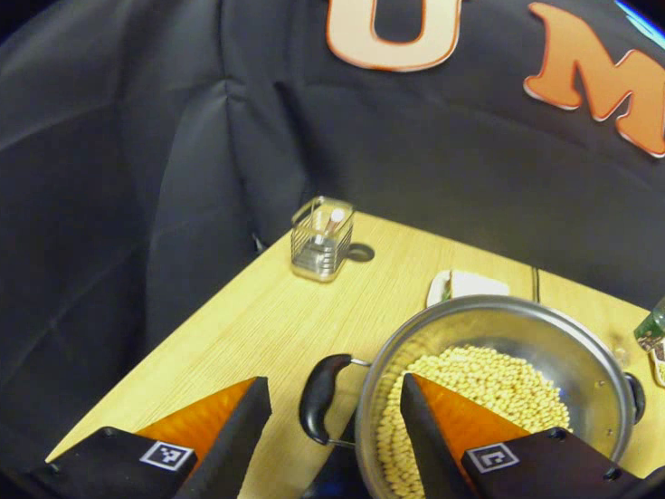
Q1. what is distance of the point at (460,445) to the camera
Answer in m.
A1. 0.068

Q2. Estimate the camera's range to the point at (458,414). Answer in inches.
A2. 3.5

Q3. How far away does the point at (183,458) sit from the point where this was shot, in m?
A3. 0.053

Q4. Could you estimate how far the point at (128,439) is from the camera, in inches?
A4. 2.1

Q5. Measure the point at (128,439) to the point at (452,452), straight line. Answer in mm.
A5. 104

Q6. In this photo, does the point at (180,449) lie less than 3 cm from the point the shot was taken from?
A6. nope

